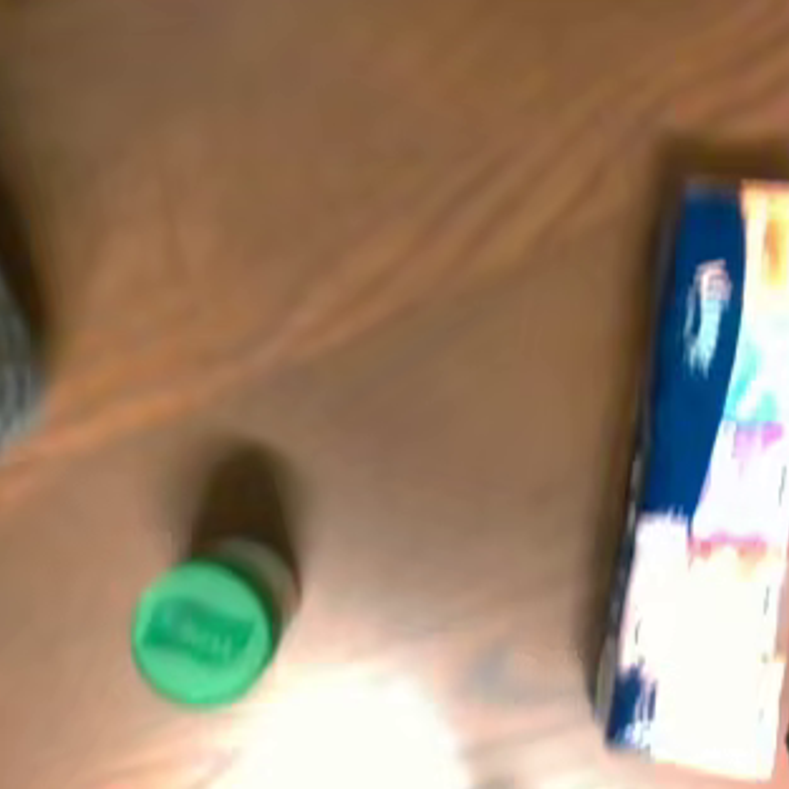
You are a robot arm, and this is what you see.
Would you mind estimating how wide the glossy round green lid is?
67 mm.
